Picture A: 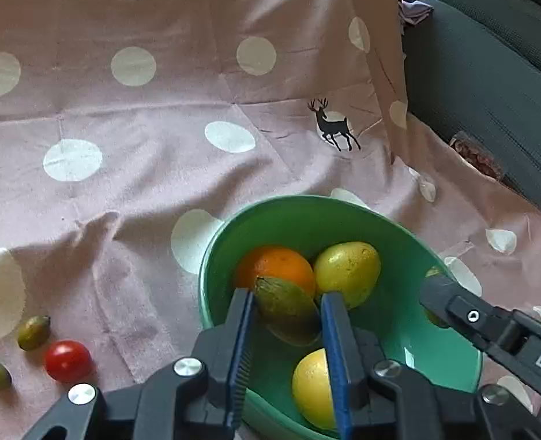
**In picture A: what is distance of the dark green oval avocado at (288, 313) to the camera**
4.7 inches

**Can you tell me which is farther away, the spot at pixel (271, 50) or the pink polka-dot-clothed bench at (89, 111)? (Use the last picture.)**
the spot at pixel (271, 50)

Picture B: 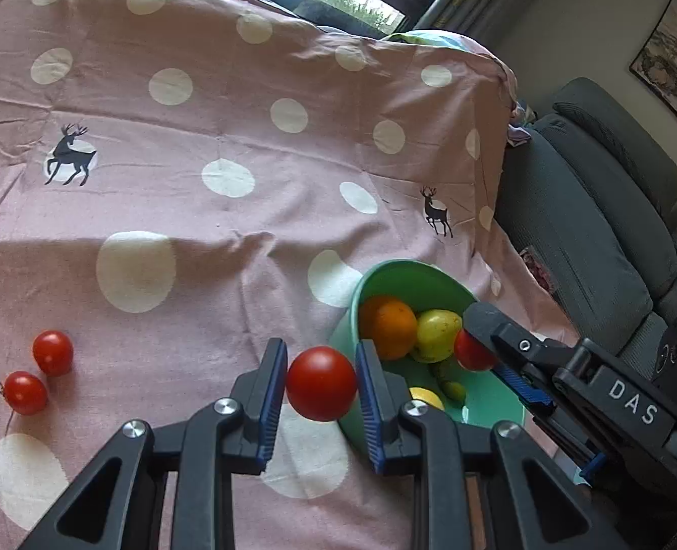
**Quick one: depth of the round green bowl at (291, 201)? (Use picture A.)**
10.5 inches

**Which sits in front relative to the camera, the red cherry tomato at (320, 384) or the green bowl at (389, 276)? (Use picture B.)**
the red cherry tomato

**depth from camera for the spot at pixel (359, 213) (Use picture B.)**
16.4 inches

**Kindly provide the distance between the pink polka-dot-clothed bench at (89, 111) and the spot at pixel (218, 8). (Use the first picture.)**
10.6 inches

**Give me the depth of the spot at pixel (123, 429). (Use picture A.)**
2.6 inches

